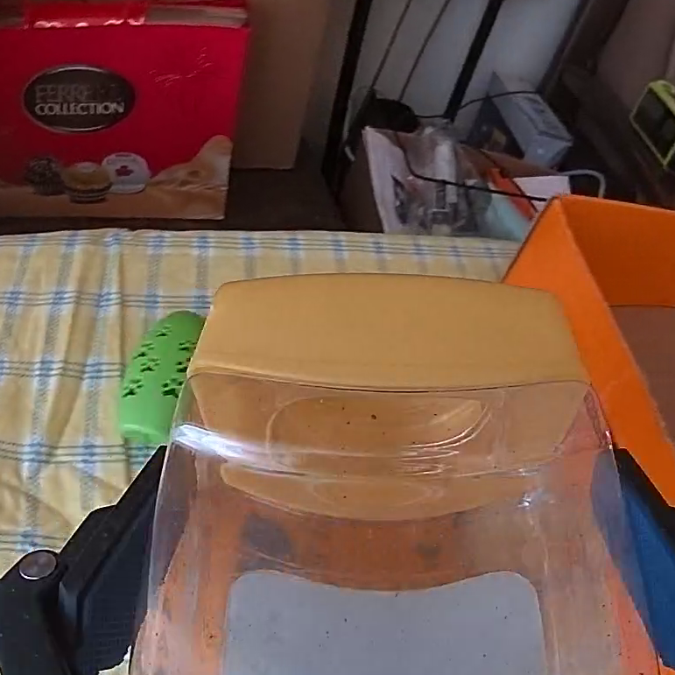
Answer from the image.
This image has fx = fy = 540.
Q: Where along the depth axis is the yellow-orange lid at 388,333, counting from the camera? (Unit: centimeters) Round it. Tell me briefly.
A: 11 cm.
Q: What's the physical length of the yellow-orange lid at 388,333? (Unit: centimeters) Round it. Tell me briefly.
A: About 8 cm.
